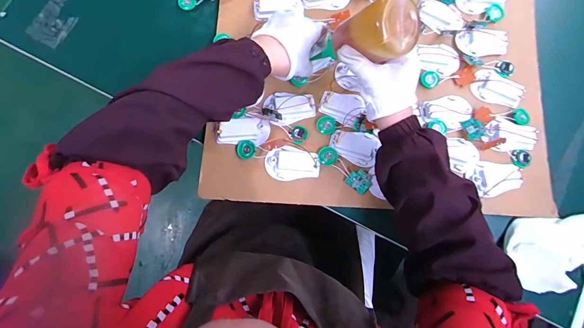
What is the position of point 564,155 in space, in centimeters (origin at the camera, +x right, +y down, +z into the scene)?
(42.5, -1.3, 48.1)

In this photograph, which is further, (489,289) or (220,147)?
(220,147)

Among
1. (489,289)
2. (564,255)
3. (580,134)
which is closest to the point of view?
(489,289)

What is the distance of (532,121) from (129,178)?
56.9cm

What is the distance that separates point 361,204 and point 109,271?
31.7 cm

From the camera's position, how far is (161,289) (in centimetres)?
27.9

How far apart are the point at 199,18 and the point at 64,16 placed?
0.219 m

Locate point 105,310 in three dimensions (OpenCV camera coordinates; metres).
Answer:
(-0.140, 0.110, 0.231)

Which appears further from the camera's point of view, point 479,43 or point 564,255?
point 479,43

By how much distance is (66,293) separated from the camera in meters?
0.223

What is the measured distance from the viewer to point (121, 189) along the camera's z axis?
285 mm

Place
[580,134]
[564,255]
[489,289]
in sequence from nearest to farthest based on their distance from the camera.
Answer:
[489,289], [564,255], [580,134]

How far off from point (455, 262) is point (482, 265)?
2.5cm

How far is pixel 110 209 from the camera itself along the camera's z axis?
0.886 ft

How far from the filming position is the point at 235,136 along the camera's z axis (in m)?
0.458

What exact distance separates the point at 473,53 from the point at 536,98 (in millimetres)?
119

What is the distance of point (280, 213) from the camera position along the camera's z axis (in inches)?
25.86

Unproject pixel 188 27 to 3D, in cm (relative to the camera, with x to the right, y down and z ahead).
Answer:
(-17.1, -22.5, 50.8)

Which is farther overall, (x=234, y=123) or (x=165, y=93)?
(x=234, y=123)

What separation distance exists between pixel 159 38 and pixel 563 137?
26.68 inches

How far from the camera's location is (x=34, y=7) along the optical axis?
0.502 m

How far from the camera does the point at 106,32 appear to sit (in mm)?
505

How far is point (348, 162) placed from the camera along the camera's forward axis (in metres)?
0.468
